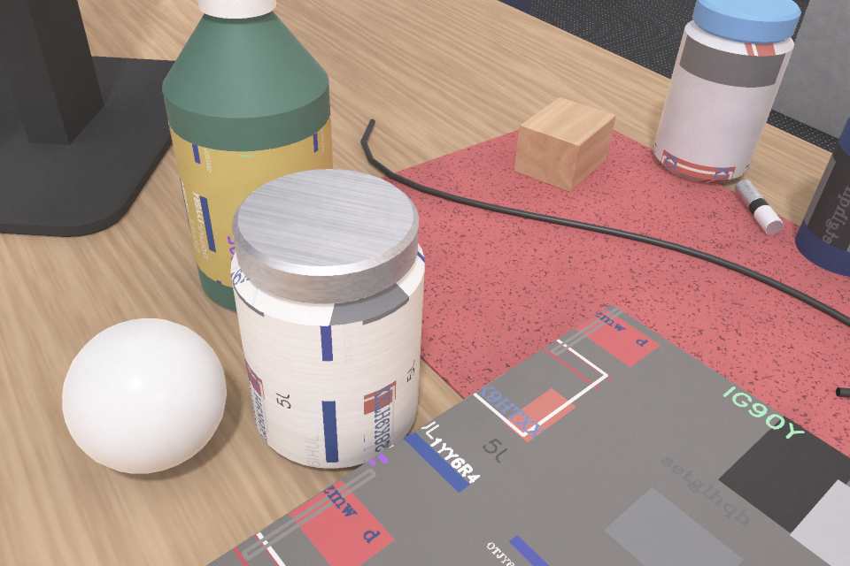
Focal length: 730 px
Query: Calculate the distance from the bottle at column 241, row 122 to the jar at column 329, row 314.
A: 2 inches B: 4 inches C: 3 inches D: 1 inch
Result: B
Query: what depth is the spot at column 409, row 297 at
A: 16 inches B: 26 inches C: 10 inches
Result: C
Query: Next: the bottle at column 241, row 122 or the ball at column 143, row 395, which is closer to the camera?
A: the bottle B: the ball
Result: B
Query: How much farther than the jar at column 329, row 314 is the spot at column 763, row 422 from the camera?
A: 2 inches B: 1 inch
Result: A
